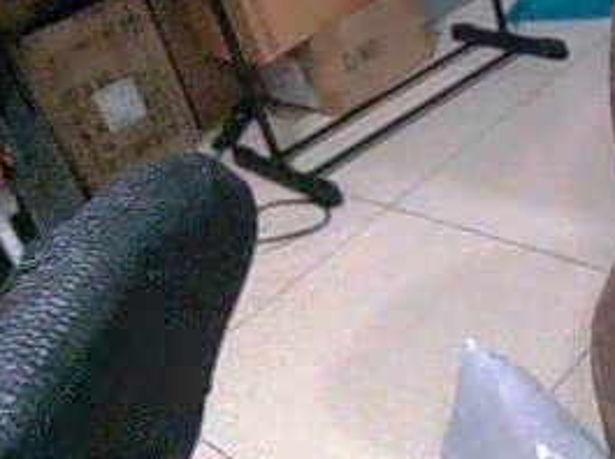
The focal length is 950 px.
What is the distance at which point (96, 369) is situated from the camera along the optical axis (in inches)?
2.81

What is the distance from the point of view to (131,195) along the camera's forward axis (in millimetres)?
88

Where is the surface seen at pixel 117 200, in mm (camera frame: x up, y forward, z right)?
(3, 88, -17)

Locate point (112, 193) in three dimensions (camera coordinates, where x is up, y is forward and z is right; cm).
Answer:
(0.3, 9.0, -1.7)

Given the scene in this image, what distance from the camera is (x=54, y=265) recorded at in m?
0.075

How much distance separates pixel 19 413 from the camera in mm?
67

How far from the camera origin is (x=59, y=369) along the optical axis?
2.72 inches

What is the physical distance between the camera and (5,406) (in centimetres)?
6.7

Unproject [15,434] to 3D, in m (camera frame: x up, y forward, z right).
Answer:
(-0.013, 0.067, -0.019)

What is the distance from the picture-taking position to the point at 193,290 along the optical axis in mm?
87

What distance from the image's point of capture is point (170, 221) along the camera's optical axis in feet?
0.279

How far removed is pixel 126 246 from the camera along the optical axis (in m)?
0.079
